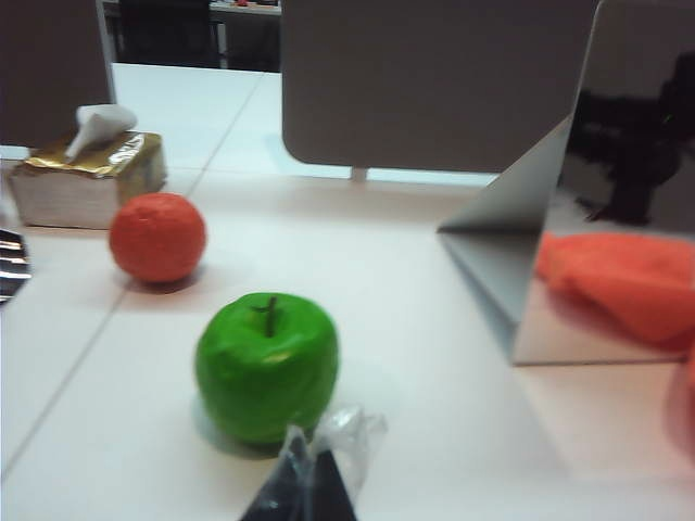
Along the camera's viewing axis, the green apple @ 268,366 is 10 inches out.
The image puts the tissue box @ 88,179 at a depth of 18 inches.
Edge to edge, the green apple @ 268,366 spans 3 inches.
